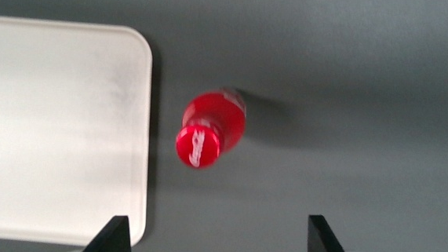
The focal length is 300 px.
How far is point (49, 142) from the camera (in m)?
0.361
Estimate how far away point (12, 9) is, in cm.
33.7
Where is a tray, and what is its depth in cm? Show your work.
Location: (59, 125)
Opposite edges: (57, 242), (66, 23)
Apparent size = sqrt((66 - 57)^2 + (242 - 23)^2) = 219 px
Real size: about 27.0 cm
Depth = focal length * real size / apparent size = 300 * 27.0 / 219 = 37.0 cm
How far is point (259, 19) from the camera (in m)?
0.334
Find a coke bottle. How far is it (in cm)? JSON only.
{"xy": [210, 129], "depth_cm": 17.8}
